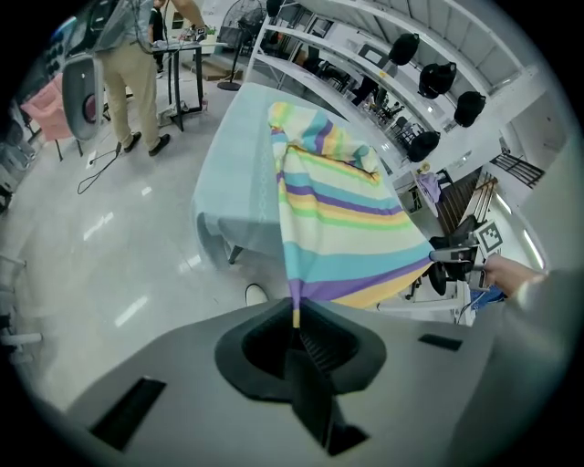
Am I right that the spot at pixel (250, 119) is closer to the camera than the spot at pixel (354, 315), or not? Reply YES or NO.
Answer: NO
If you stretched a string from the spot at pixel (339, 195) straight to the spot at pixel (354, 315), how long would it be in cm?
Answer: Straight line: 24.6 centimetres.
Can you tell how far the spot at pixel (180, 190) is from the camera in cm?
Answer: Somewhere near 75.7 centimetres.
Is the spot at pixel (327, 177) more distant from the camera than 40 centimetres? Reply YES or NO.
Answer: NO
